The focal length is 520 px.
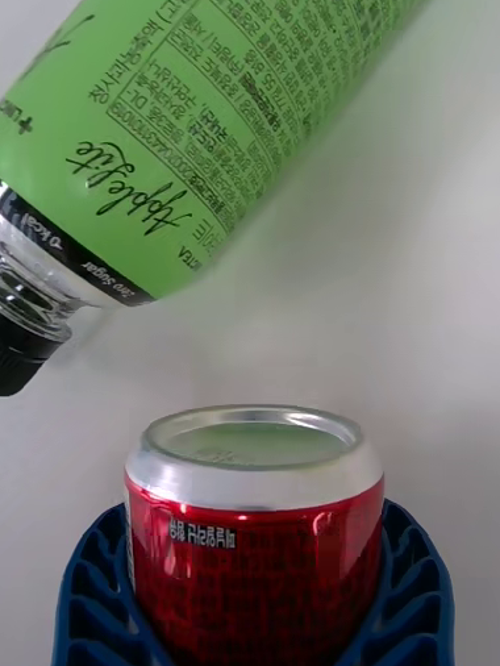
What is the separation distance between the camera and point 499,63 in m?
0.156

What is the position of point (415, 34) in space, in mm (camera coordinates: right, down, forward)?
(53, -95, 161)

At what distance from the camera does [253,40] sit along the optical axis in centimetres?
10.8

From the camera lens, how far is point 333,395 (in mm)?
154

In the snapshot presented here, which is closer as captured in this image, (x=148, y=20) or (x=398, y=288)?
(x=148, y=20)

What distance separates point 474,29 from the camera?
0.158 metres

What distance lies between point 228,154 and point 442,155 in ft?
0.251

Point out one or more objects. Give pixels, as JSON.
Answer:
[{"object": "red can", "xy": [251, 550]}]

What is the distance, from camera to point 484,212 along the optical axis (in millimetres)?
152

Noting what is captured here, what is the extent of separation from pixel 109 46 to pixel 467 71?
0.112m

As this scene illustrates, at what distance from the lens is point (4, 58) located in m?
0.189

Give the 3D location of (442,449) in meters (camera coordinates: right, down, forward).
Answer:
(0.055, 0.033, 0.147)

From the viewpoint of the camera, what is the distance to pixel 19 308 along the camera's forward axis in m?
0.127

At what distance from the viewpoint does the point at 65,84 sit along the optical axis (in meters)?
0.106

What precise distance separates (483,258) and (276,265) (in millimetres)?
61

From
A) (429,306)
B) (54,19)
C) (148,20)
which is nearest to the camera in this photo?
(148,20)

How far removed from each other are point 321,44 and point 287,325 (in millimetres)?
77

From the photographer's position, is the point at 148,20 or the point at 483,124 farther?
the point at 483,124
